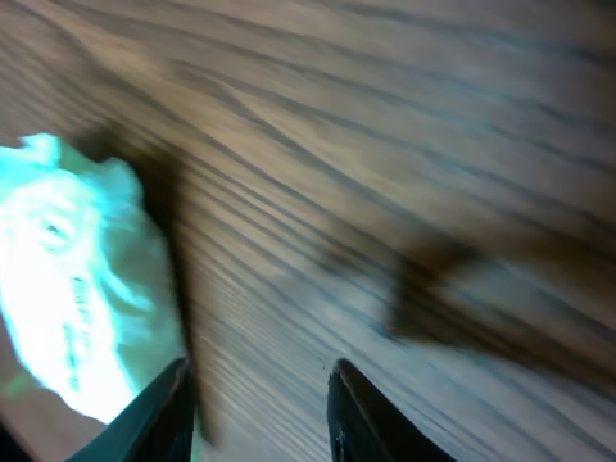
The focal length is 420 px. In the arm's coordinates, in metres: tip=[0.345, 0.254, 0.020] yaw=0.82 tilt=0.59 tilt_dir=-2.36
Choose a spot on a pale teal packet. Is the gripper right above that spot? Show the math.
Pale teal packet: at (72, 289)
Spot straight below the gripper: (314, 321)
Error right in the image: about -0.068 m
Error up in the image: about 0.001 m
Image right, in the arm's axes = (cos(yaw), sin(yaw)) = (cos(0.82), sin(0.82)) = (0.682, 0.731)
Image up, in the arm's axes = (-sin(yaw), cos(yaw)) = (-0.731, 0.682)
Move = error right * image right + error up * image up = -0.068 * (0.682, 0.731) + 0.001 * (-0.731, 0.682) = (-0.047, -0.049) m
Target = tip + move = (0.345, 0.254) + (-0.047, -0.049) = (0.298, 0.205) m
Distance to move = sqrt((-0.047)^2 + (-0.049)^2) = 0.068 m
Lined up (within 0.02 m)? 0.068 >= 0.02, so no
